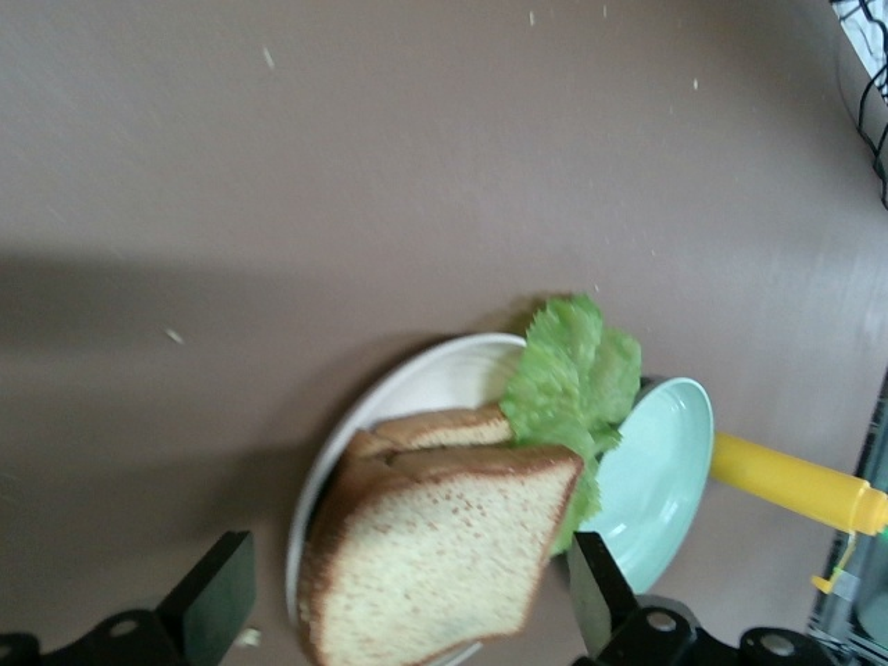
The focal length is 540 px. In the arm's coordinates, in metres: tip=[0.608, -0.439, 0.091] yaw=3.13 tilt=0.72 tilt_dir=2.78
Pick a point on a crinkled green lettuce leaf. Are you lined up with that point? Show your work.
Crinkled green lettuce leaf: pixel (572, 389)
Where the gripper would land if lowered straight down: (280, 426)
Offset right in the picture: about 0.159 m
Offset up in the picture: about -0.016 m (measured in the arm's xy plane; from this camera angle, the point appears above the landing spot)
Picture right, in the arm's axes = (cos(yaw), sin(yaw)) = (cos(3.13), sin(3.13)) = (-1.000, 0.012)
Picture up, in the arm's axes = (-sin(yaw), cos(yaw)) = (-0.012, -1.000)
Move = offset right * picture right + offset up * picture up = 0.159 * (-1.000, 0.012) + (-0.016) * (-0.012, -1.000) = (-0.159, 0.018) m
Goal = tip + move = (0.608, -0.439) + (-0.159, 0.018) = (0.449, -0.421) m
Distance to move = sqrt((-0.159)^2 + 0.018^2) = 0.160 m
Lined up (within 0.02 m)? 0.160 >= 0.02, so no
